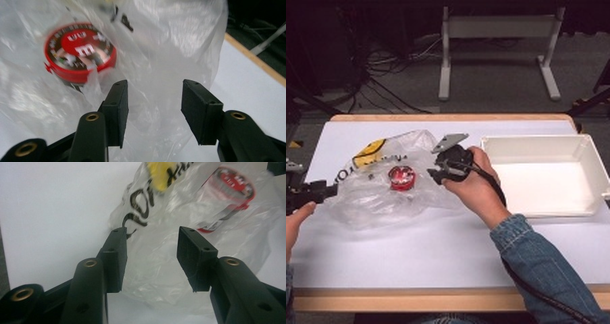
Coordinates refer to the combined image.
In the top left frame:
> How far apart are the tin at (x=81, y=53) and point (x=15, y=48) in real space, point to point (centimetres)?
15.1 centimetres
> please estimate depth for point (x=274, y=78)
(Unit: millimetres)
287 millimetres
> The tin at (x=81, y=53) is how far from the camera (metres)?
0.129 metres
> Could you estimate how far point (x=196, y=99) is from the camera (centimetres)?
7.9 centimetres
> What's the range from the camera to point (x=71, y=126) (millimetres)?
167 millimetres
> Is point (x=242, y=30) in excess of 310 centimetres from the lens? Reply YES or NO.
NO
